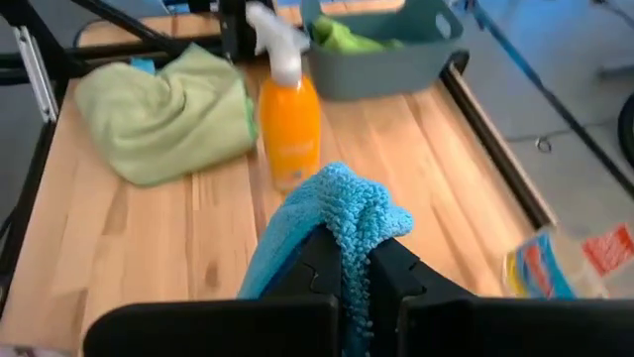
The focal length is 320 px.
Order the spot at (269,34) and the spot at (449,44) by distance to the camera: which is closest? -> The spot at (269,34) is closer to the camera.
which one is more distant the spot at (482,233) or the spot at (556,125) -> Farther: the spot at (556,125)
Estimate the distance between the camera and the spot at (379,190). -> Close to 98 millimeters.
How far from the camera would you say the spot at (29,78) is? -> Somewhere near 599 millimeters.
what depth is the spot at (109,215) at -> It's roughly 467 millimeters from the lens.
